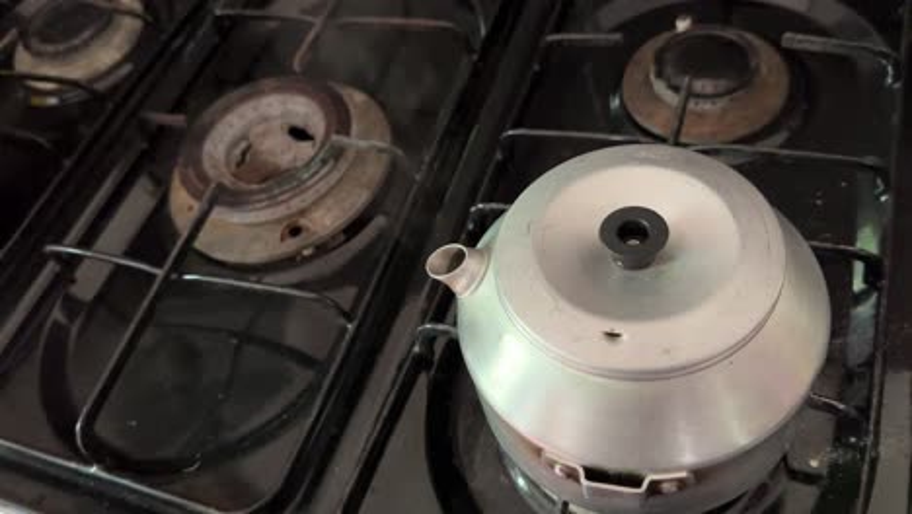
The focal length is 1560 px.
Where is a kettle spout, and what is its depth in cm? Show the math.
Pixel: (456, 267)
Edge pixels: (425, 263), (484, 271)
Apparent size = √((484 − 425)² + (271 − 263)²) = 60 px
Actual size ≈ 2.7 cm
Depth = focal length × actual size ÷ apparent size = 1560 × 2.7 ÷ 60 = 70.2 cm
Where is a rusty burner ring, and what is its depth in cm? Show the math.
Pixel: (279, 168)
Edge pixels: (176, 224), (382, 113)
Apparent size = √((382 − 176)² + (224 − 113)²) = 234 px
Actual size ≈ 13.9 cm
Depth = focal length × actual size ÷ apparent size = 1560 × 13.9 ÷ 234 = 92.7 cm
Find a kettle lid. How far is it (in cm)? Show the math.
Pixel: (638, 261)
Edge pixels: (490, 269), (782, 257)
Apparent size = √((782 − 490)² + (269 − 257)²) = 292 px
Actual size ≈ 12.7 cm
Depth = focal length × actual size ÷ apparent size = 1560 × 12.7 ÷ 292 = 67.8 cm
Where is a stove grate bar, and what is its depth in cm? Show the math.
Pixel: (751, 150)
Edge pixels: (501, 135), (887, 170)
Apparent size = √((887 − 501)² + (170 − 135)²) = 388 px
Actual size ≈ 20.4 cm
Depth = focal length × actual size ÷ apparent size = 1560 × 20.4 ÷ 388 = 82.0 cm
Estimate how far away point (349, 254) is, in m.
0.881
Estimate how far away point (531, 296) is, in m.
0.678
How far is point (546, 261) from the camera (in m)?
0.687
